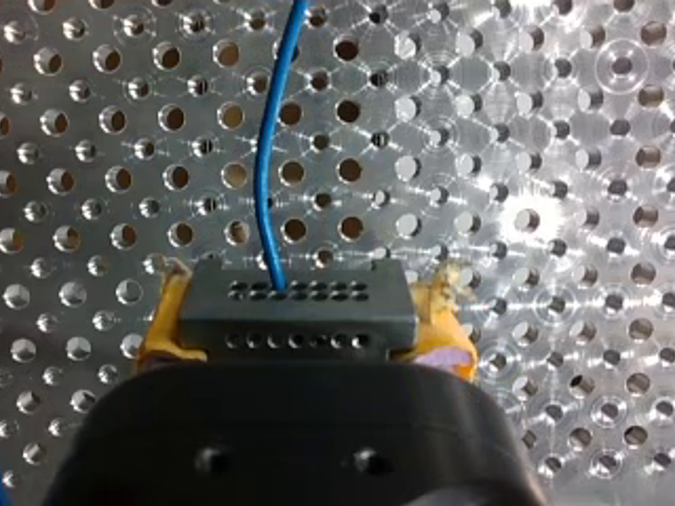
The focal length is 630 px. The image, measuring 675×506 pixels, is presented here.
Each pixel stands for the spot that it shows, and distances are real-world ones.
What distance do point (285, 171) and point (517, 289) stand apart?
9.2 centimetres

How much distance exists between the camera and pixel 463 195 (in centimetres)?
22.3

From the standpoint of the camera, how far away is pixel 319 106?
0.216 m

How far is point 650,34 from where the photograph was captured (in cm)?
21.8

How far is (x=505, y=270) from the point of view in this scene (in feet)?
0.745

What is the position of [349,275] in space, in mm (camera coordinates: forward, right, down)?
(123, 2, 4)

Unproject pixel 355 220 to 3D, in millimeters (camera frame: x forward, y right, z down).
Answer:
(222, 6, -11)

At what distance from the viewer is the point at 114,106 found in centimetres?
21.2

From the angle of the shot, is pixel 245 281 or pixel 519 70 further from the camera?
pixel 519 70

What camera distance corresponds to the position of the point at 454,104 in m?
0.218

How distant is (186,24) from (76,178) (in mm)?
65

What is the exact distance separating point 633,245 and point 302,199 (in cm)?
11.6

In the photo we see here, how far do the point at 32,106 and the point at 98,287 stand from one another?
66 mm

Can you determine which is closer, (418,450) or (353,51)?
(418,450)

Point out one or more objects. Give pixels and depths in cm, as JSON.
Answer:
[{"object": "connector", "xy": [290, 306], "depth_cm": 11.3}]

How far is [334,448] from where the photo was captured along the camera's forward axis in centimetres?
7.4

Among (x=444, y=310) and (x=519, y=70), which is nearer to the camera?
(x=444, y=310)

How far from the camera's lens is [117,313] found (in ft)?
0.729
